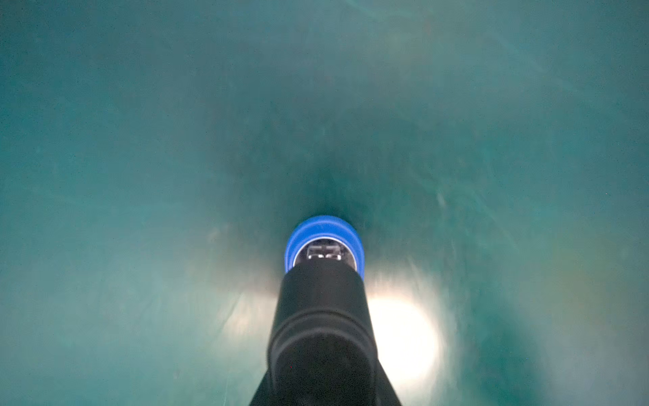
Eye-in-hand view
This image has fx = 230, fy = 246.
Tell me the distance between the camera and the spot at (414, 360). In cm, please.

~12.5 cm

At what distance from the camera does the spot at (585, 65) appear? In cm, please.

~9.5 cm

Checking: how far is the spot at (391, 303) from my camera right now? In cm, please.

~11.9 cm

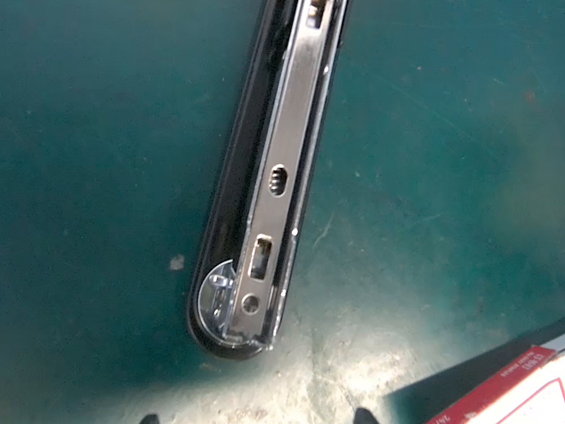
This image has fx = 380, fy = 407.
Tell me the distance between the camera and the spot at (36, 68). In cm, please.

~12.8 cm

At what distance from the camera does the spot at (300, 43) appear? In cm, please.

~12.9 cm

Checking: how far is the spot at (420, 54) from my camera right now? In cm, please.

~16.3 cm

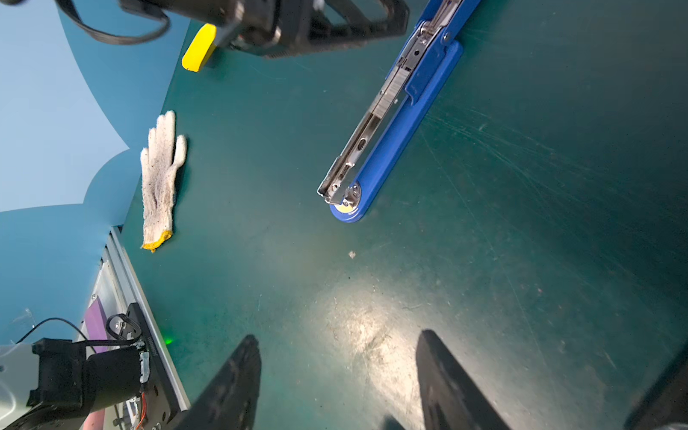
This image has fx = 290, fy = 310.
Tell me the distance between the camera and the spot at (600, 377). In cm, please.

~15.2 cm

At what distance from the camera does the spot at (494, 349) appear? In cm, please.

~17.8 cm

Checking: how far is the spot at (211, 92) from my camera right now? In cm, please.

~40.9 cm

